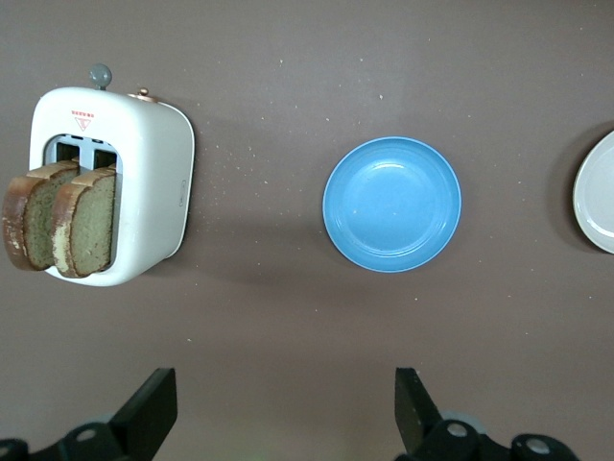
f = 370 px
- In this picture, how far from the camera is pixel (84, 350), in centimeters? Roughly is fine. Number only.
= 63
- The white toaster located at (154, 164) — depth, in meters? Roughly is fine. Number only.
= 0.43
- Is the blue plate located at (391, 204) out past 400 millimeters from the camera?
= yes
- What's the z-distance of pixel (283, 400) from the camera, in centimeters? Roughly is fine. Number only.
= 64
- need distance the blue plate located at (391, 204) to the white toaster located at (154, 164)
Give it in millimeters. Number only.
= 328
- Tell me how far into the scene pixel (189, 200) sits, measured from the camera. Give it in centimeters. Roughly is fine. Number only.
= 57
